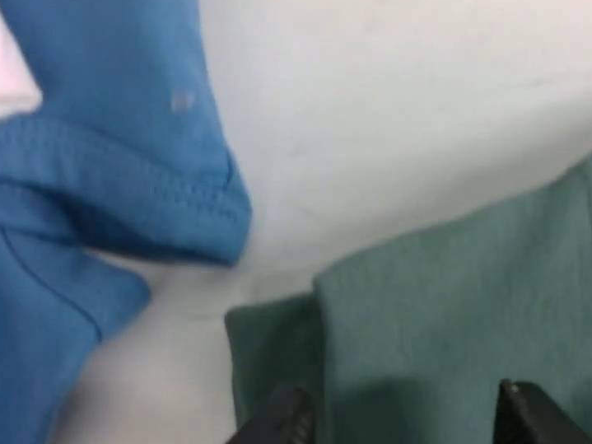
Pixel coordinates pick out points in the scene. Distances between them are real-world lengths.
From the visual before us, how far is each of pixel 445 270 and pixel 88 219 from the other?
0.07m

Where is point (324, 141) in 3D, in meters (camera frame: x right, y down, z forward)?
(0.006, -0.017, 0.162)

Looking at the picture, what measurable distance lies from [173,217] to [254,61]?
0.04 meters

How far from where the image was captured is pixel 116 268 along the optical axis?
153mm

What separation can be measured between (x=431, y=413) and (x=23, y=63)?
10.0 centimetres

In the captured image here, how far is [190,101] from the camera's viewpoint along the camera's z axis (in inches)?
5.73

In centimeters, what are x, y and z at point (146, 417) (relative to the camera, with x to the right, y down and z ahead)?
(-3.1, 4.1, 15.9)

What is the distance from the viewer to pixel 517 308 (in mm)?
136

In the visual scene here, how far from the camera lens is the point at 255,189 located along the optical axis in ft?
0.53

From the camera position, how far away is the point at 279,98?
0.545 ft

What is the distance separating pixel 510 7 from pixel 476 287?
0.207 feet

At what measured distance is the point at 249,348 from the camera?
0.498 feet

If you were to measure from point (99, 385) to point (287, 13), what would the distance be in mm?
90

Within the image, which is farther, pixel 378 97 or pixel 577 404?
pixel 378 97

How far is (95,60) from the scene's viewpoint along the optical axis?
146 mm

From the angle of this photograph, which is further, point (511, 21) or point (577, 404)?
point (511, 21)

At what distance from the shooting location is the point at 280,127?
0.540 ft

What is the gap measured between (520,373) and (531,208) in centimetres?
3.1

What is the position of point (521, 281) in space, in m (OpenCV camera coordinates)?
(0.043, 0.011, 0.137)

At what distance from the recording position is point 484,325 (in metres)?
0.14
